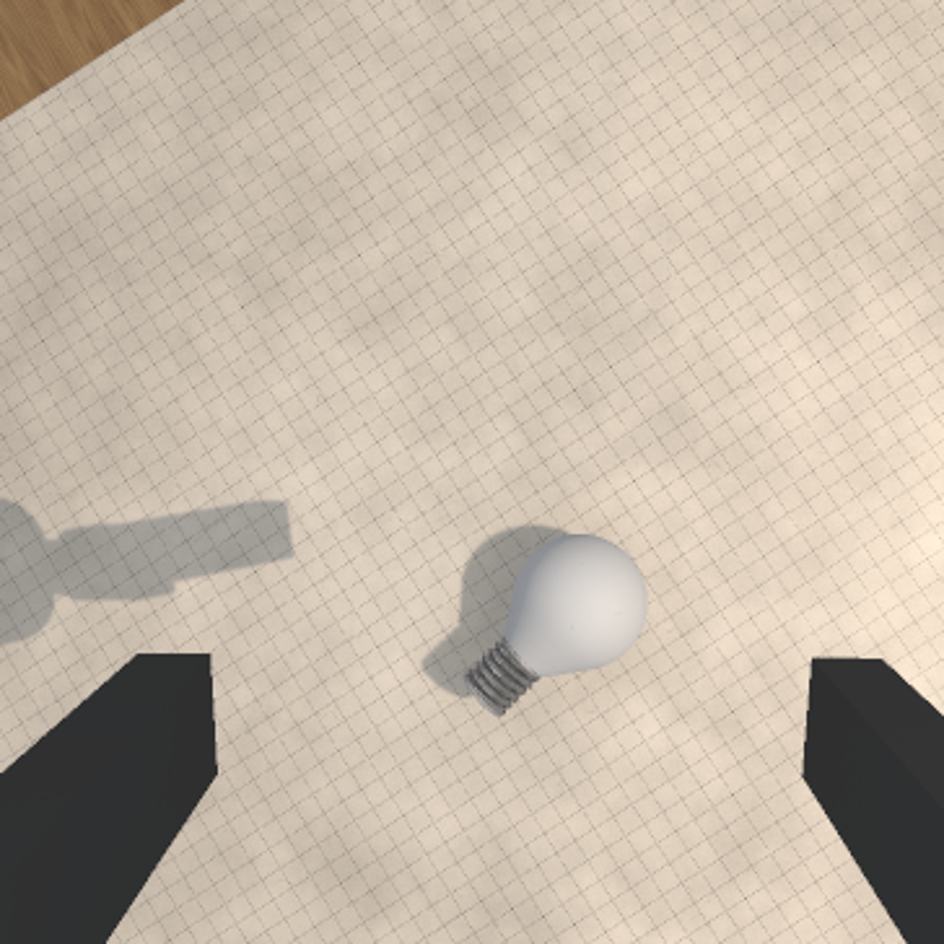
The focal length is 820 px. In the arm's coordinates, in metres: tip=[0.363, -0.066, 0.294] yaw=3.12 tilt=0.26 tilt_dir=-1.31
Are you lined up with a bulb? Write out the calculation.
Bulb: at (564, 618)
Where the gripper would land: (549, 603)
Offset right in the picture ≈ 0.006 m
Offset up in the picture ≈ -0.006 m
Picture right, in the arm's axes = (cos(yaw), sin(yaw)) = (cos(3.12), sin(3.12)) = (-1.000, 0.022)
Picture up, in the arm's axes = (-sin(yaw), cos(yaw)) = (-0.022, -1.000)
Move = offset right · picture right + offset up · picture up = 0.006 · (-1.000, 0.022) + (-0.006) · (-0.022, -1.000) = (-0.006, 0.006) m
Goal = tip + move = (0.363, -0.066) + (-0.006, 0.006) = (0.357, -0.060) m
Length of the move = √((-0.006)² + 0.006²) = 0.008 m
Lined up (within 0.02 m)? 0.008 < 0.02, so yes
